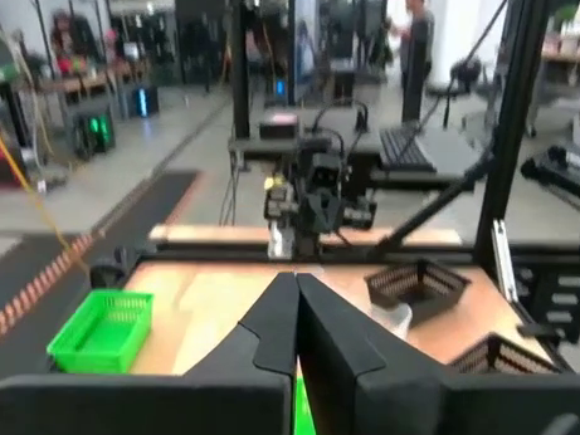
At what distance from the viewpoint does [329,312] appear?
80mm

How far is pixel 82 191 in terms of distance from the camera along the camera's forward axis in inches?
128.21

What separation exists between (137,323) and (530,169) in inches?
37.07

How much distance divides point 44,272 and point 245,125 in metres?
1.719

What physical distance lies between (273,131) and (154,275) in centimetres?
55.7

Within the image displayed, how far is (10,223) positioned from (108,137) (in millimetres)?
1615

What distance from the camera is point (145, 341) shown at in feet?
2.098

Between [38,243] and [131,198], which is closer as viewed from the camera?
[38,243]

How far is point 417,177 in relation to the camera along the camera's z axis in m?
1.174

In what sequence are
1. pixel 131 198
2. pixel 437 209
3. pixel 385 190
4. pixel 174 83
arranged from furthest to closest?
pixel 174 83
pixel 131 198
pixel 385 190
pixel 437 209

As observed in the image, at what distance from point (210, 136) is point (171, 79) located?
0.840 meters

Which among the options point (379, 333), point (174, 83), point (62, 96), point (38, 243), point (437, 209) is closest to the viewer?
point (379, 333)

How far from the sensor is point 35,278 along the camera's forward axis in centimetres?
213.1

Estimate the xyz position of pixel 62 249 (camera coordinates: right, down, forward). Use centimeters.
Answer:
(-141.2, 19.9, 241.8)

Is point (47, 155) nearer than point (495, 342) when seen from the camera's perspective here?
No

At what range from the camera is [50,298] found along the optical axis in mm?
1966

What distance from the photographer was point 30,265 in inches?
88.65

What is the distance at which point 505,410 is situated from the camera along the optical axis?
1.46 inches

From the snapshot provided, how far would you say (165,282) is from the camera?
0.794 metres

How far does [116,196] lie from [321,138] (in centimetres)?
284.3

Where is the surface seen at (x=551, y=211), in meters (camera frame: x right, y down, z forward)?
(1.860, -0.040, 3.027)

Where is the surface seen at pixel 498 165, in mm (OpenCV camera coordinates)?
(380, -95, 771)

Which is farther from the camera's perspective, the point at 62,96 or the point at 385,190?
the point at 62,96
